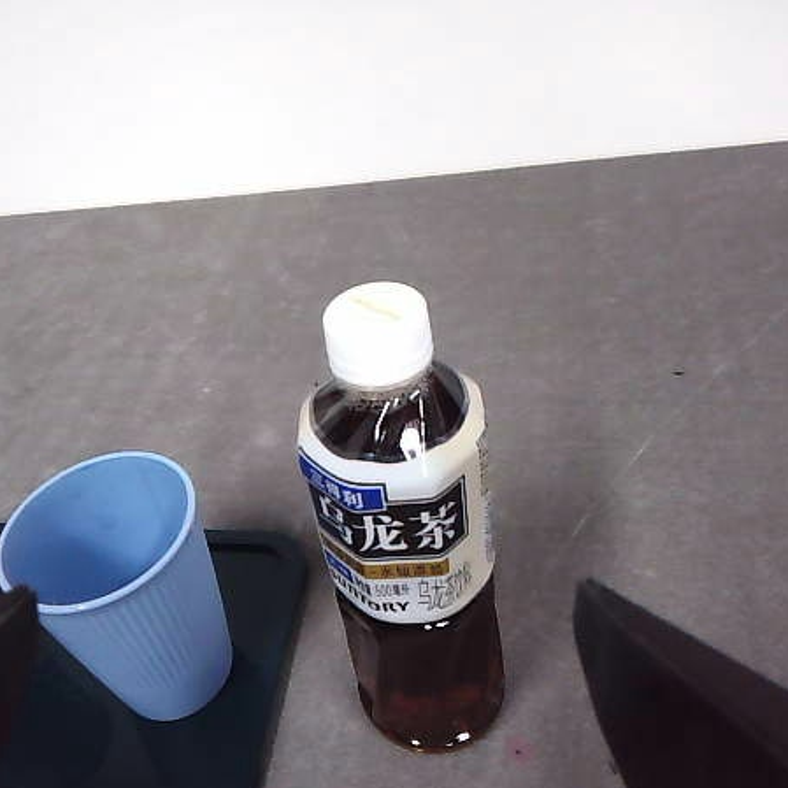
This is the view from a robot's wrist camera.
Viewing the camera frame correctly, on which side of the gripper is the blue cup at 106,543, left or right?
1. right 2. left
2
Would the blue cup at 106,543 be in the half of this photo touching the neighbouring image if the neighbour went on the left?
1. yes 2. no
1
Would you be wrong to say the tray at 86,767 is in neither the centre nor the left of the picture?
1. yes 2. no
1
